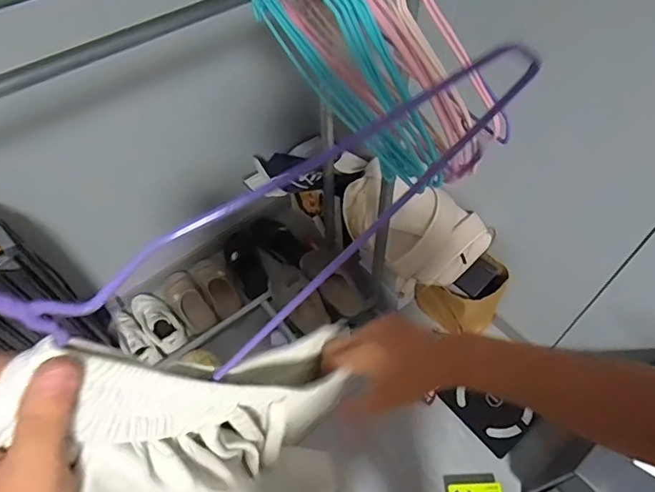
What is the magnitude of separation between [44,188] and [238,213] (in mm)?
635

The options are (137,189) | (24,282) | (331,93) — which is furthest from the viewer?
(137,189)

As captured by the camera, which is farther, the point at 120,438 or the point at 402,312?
the point at 402,312

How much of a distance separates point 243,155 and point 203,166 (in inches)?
6.21

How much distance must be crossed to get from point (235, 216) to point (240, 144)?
0.900 feet

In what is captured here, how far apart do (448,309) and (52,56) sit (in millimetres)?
1441

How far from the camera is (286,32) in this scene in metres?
0.646

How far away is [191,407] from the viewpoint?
0.317 meters

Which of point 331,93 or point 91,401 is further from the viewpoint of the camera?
point 331,93

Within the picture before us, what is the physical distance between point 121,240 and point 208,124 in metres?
0.543

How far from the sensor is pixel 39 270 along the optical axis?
1.197 m

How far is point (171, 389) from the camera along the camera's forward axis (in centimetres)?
29.1

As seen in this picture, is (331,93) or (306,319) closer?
(331,93)

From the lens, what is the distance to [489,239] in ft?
4.504

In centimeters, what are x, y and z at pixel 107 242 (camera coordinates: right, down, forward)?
(-80.5, -1.2, 182.3)

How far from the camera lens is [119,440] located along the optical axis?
0.281 meters

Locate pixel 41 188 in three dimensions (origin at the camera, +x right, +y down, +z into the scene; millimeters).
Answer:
(-945, -191, 1657)

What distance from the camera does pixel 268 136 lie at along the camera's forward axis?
1.837 m

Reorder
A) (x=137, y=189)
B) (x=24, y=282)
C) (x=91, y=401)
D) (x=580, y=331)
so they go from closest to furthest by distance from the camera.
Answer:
(x=91, y=401), (x=24, y=282), (x=580, y=331), (x=137, y=189)

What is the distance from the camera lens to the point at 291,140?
1833 mm

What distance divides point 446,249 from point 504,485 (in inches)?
28.92

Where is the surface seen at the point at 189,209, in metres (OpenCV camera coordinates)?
(-0.536, -0.144, 1.922)

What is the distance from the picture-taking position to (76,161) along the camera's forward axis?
5.555 ft
